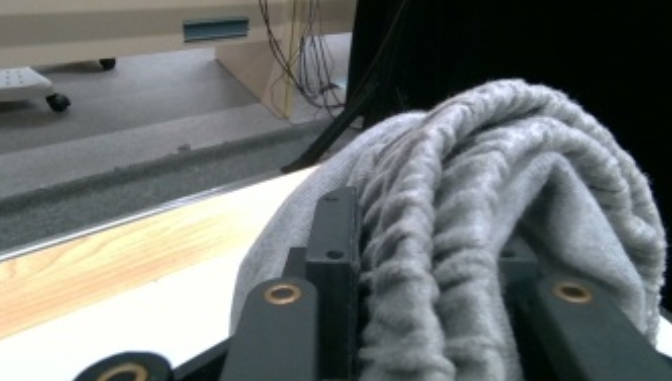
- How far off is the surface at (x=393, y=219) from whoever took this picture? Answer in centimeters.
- I'd estimate 8cm.
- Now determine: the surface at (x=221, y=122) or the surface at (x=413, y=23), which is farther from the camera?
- It would be the surface at (x=221, y=122).
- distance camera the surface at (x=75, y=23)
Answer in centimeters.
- Estimated at 118cm.
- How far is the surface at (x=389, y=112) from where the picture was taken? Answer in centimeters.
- The camera is 155cm from the surface at (x=389, y=112).
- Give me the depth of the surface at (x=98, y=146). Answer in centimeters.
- I'd estimate 146cm.
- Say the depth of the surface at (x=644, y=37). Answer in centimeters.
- The depth is 93cm.
